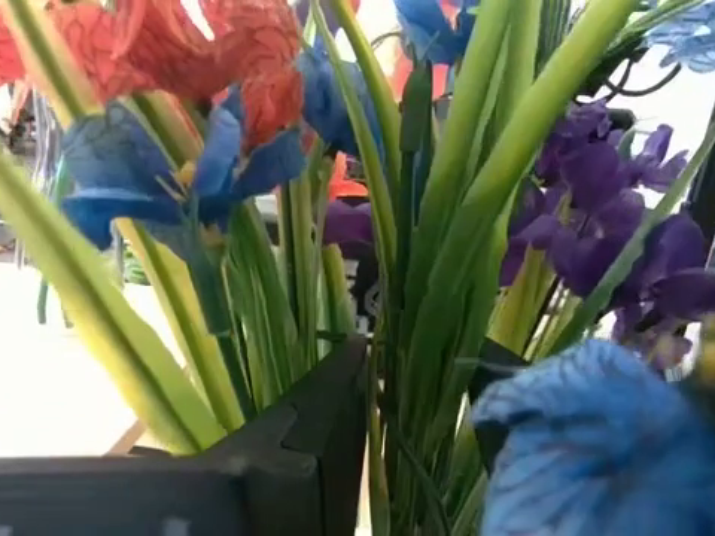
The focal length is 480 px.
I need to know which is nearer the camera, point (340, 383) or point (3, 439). That would be point (340, 383).
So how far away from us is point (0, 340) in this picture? The depth is 24.9 cm.
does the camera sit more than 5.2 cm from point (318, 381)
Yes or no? Yes
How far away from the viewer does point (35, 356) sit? Approximately 23.8 cm.
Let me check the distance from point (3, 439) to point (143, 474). I get 18.6 cm.
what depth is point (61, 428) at Maybe 18.9 cm.
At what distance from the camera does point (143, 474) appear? 3.5 cm.
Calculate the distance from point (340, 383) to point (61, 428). Around 16.3 cm.
